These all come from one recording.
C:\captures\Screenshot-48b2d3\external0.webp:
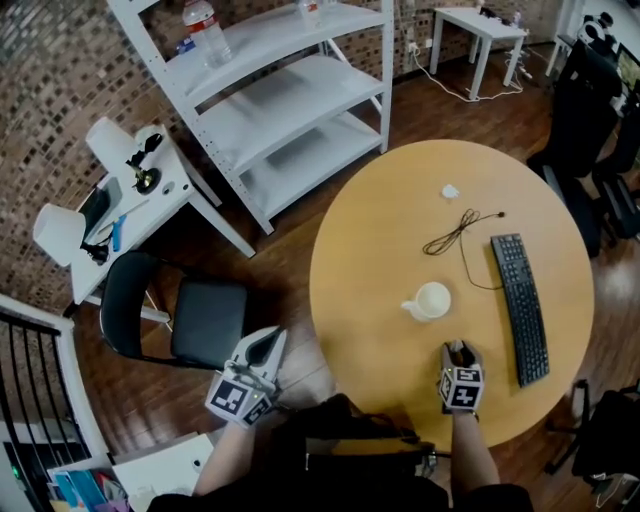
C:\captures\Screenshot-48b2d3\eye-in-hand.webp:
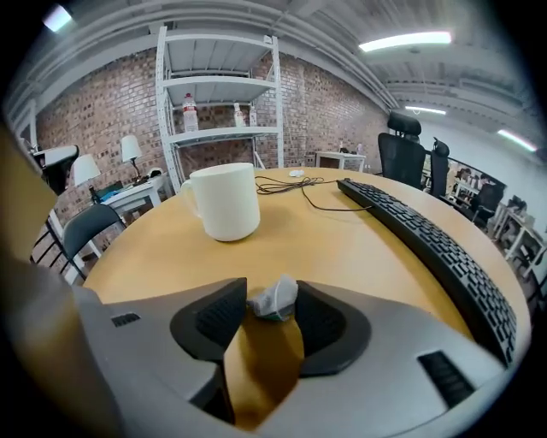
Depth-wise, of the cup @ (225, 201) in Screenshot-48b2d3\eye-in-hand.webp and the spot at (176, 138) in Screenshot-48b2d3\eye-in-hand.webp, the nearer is the cup @ (225, 201) in Screenshot-48b2d3\eye-in-hand.webp.
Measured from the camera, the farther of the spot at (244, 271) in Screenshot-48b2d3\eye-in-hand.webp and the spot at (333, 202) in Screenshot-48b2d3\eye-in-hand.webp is the spot at (333, 202) in Screenshot-48b2d3\eye-in-hand.webp.
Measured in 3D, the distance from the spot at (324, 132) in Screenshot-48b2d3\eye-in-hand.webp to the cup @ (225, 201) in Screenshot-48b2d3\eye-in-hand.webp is 2.586 meters.
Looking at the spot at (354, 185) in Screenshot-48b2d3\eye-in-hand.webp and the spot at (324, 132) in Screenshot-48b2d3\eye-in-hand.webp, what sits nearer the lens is the spot at (354, 185) in Screenshot-48b2d3\eye-in-hand.webp.
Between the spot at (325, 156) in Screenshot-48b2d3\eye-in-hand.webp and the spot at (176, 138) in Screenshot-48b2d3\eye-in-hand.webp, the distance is 2.042 meters.
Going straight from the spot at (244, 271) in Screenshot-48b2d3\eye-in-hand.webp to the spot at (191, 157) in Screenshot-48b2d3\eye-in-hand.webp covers 1.650 meters.
